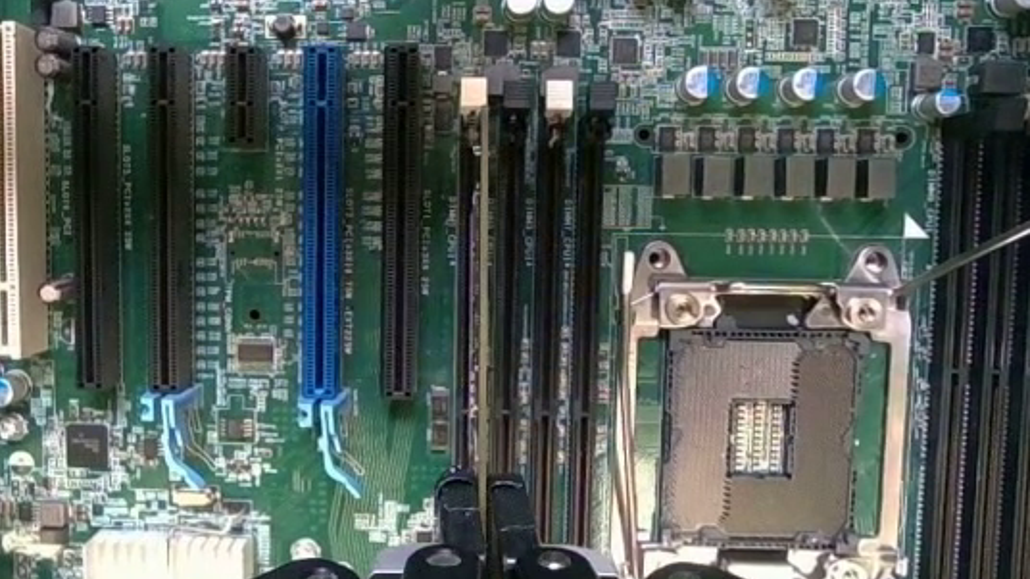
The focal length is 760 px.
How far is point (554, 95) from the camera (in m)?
0.178
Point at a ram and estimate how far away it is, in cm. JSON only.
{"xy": [487, 304], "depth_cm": 19.7}
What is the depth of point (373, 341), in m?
0.202
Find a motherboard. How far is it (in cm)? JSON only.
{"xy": [264, 287], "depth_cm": 20.3}
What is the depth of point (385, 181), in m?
0.196
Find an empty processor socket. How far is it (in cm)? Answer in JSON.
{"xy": [761, 427], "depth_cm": 19.8}
